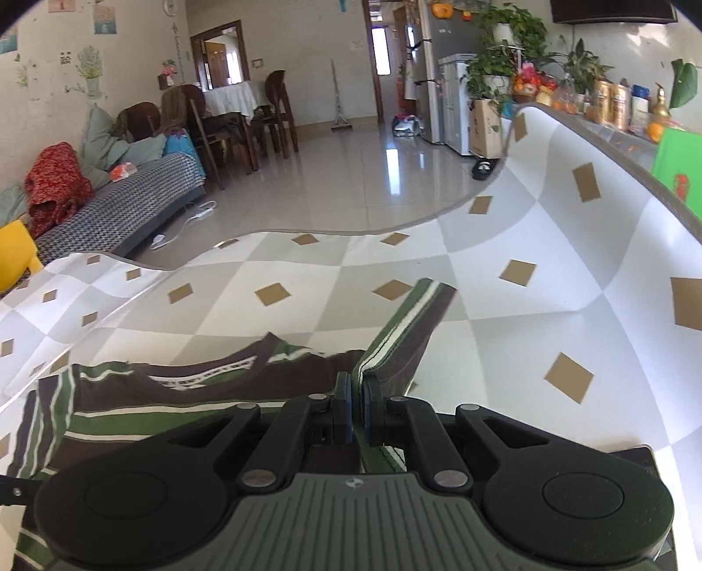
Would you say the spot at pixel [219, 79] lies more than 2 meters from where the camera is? yes
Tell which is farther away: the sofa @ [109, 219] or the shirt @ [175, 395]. the sofa
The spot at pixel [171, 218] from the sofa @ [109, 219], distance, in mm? ~608 millimeters
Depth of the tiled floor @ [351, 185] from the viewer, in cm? ~180.6 centimeters
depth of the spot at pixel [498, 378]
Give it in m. ~0.259 meters
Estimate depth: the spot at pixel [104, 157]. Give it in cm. ~150.2 centimeters
